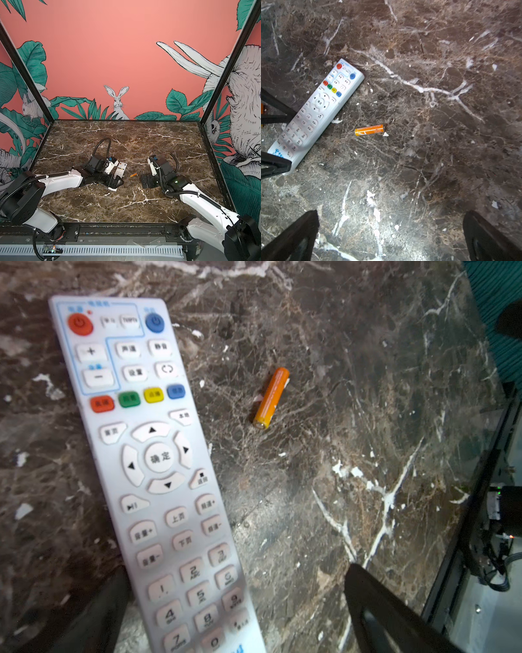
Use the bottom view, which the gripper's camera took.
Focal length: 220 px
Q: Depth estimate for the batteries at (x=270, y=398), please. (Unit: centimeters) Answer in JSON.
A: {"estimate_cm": 14.5}
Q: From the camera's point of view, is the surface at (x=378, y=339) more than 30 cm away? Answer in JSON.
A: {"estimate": false}
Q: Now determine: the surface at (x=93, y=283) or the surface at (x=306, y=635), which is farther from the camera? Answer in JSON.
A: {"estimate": "surface at (x=306, y=635)"}
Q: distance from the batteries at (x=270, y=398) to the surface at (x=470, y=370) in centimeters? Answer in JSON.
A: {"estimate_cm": 39.7}
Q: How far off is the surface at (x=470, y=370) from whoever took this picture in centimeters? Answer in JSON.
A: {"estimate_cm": 37.4}
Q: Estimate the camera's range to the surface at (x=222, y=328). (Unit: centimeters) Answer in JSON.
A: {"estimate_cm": 13.9}
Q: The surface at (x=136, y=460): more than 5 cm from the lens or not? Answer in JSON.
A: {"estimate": true}
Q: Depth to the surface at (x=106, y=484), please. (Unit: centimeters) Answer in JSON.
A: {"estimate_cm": 8.5}
